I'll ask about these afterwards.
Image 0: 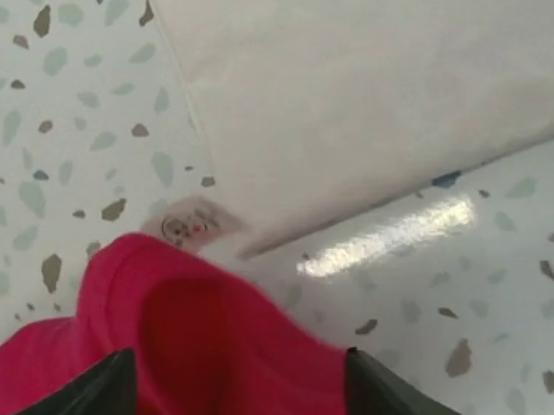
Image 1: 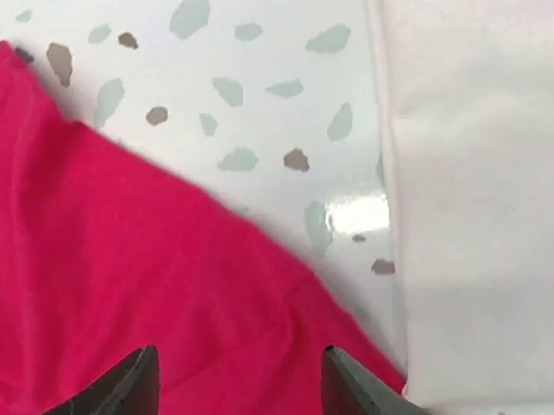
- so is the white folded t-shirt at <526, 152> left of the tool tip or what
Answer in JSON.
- {"estimate": false}
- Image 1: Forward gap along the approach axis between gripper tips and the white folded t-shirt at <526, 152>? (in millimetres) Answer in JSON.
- {"estimate_mm": 76}
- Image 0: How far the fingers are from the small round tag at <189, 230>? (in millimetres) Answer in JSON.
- {"estimate_mm": 216}
